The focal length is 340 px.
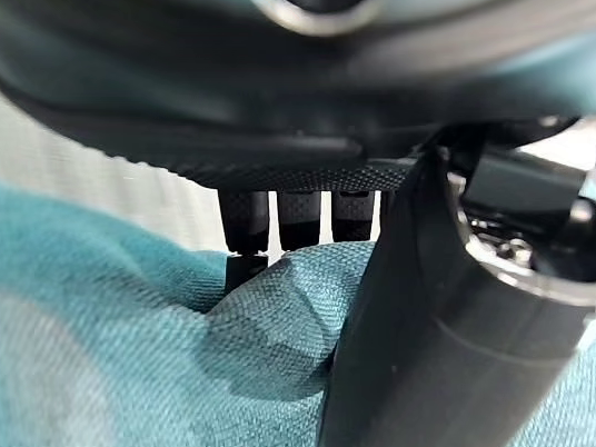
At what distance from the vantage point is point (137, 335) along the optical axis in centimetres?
9.6

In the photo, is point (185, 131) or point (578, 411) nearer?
point (185, 131)

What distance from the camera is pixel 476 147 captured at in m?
0.059

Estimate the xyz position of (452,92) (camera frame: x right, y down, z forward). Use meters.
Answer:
(0.025, -0.021, 0.052)

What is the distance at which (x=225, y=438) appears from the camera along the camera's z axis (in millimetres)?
92

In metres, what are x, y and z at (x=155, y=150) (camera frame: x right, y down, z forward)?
(-0.029, -0.015, 0.075)

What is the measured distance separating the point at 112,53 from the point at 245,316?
0.208 feet

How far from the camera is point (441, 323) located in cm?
5.9

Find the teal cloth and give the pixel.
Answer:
(130,391)

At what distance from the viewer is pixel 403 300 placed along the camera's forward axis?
65 millimetres

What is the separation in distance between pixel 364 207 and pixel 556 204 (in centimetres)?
8.6

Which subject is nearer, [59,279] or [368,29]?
[368,29]

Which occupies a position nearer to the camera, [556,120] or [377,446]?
[556,120]

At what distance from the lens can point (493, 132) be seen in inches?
2.24

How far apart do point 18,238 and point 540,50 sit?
0.122 metres

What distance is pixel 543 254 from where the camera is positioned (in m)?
0.061

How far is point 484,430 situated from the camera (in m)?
0.066

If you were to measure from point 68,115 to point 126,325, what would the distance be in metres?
0.056
